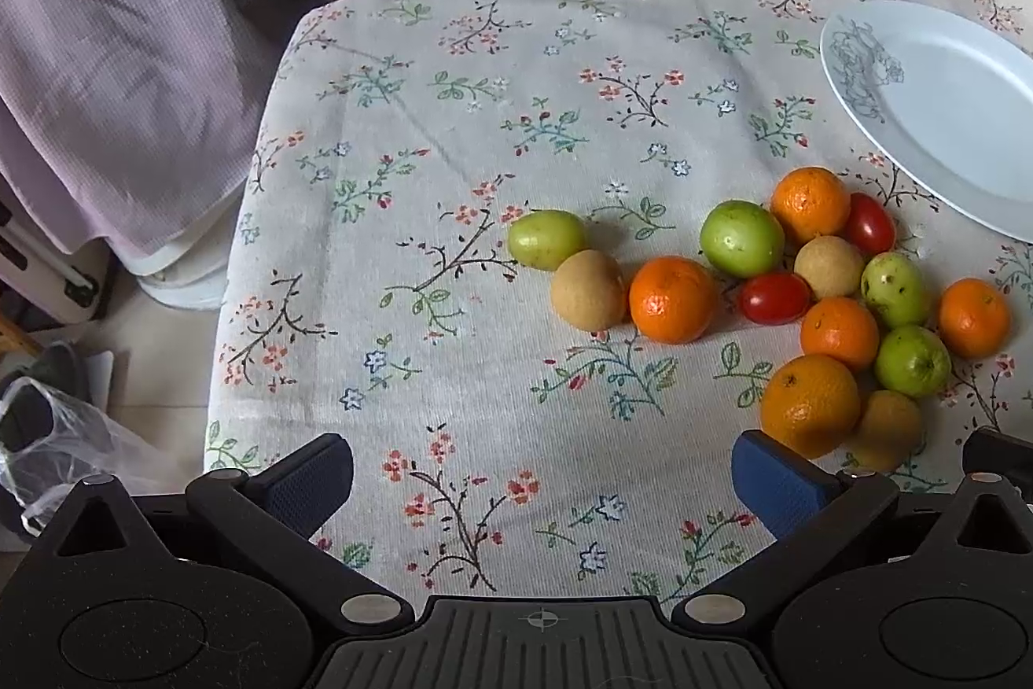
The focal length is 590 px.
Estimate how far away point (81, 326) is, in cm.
63.5
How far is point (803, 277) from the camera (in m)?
0.21
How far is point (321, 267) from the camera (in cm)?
24.3
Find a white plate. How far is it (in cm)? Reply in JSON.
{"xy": [968, 116], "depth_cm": 26.2}
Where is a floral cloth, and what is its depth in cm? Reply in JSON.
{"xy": [628, 85], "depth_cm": 29.0}
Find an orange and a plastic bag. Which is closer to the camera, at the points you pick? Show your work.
Orange: pixel (671, 290), depth ≈ 19.6 cm
Plastic bag: pixel (86, 443), depth ≈ 40.2 cm
Depths: 19.6 < 40.2
Closer to the camera: orange
